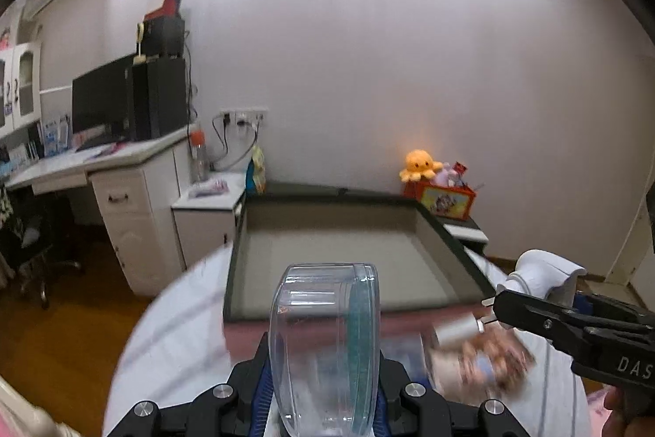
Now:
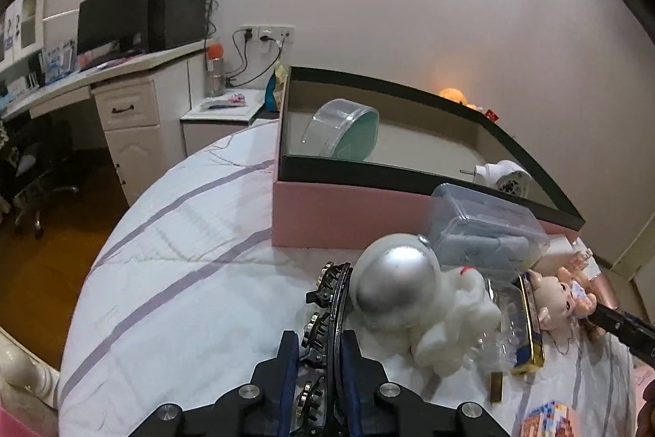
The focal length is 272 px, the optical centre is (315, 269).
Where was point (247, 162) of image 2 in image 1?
[216, 290]
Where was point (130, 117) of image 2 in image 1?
[125, 206]
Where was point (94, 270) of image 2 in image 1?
[121, 370]
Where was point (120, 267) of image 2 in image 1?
[139, 370]
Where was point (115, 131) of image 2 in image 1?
[112, 218]
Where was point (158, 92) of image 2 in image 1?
[149, 182]
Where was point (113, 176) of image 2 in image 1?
[114, 258]
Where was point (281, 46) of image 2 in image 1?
[256, 130]
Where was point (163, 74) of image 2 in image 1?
[151, 165]
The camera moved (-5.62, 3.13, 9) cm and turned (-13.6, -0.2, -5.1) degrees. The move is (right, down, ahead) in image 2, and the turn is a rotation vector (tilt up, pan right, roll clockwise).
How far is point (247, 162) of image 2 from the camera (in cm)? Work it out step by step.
Same point in image 1: (216, 290)
Lens distortion: too large to triangulate
Estimated depth ~ 20.6 cm
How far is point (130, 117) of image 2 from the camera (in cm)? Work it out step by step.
Same point in image 1: (125, 206)
Lens distortion: too large to triangulate
Estimated depth ~ 68.7 cm
